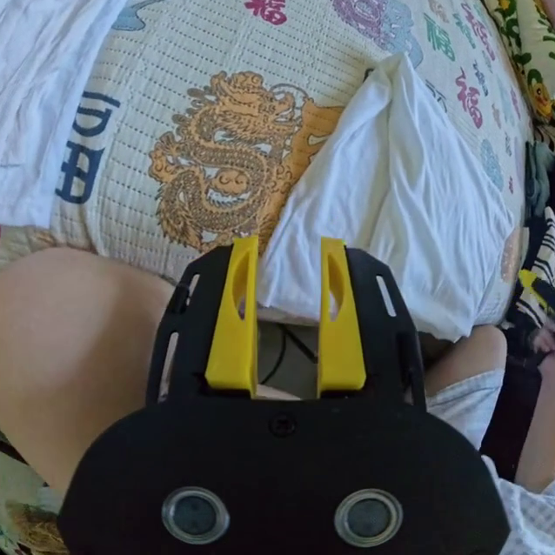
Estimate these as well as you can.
**Question:** At which pixel can you see a printed bed mat, and how far away, in centimetres? It may not be in the frame, in which case answer can't see it.
**Answer:** (234, 24), 14.0 cm

